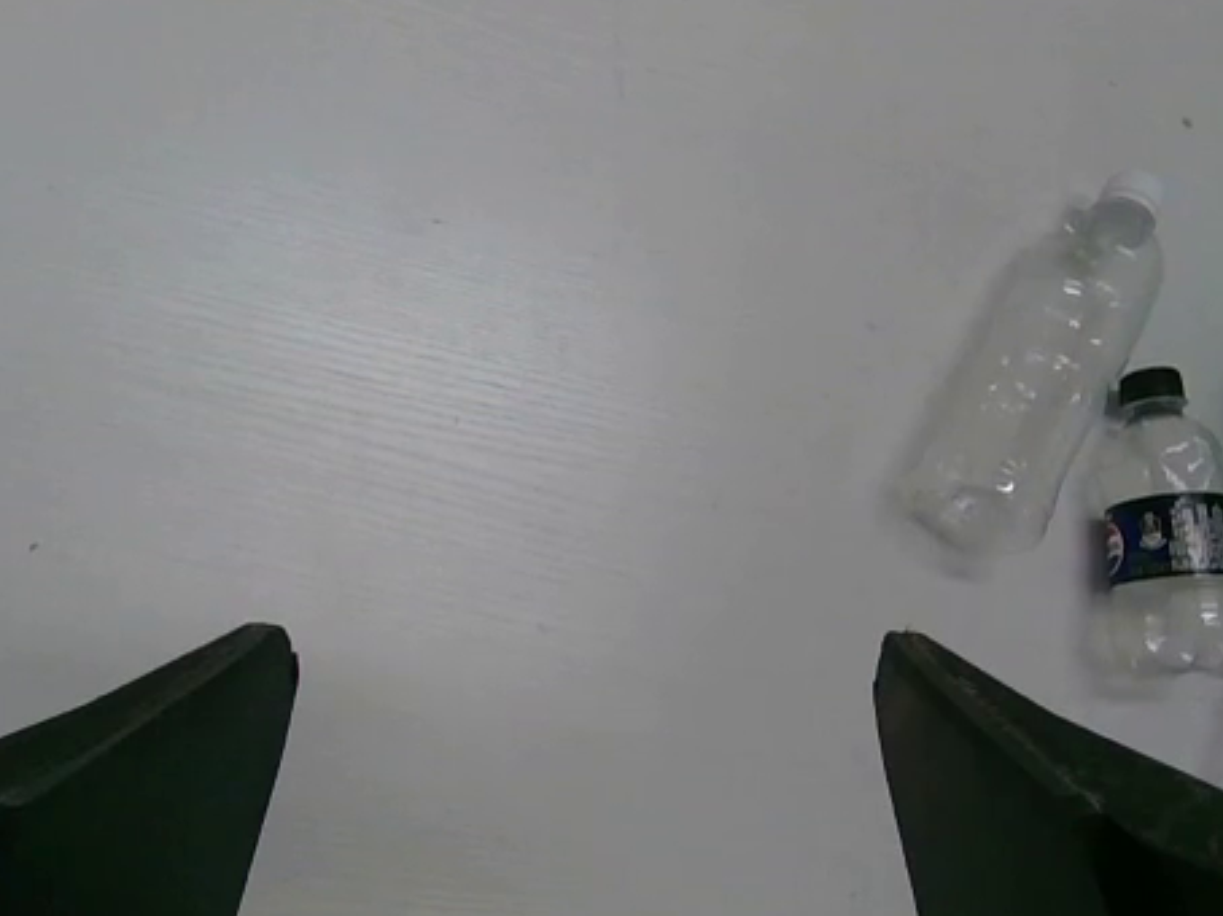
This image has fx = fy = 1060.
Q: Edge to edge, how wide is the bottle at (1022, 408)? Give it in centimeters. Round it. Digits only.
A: 6
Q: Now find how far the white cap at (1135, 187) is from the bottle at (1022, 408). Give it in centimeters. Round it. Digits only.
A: 14
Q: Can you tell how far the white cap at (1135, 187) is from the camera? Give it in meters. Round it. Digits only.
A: 0.52
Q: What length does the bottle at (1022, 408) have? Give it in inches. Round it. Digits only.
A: 8
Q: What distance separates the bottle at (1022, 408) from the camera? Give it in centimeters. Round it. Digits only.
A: 48
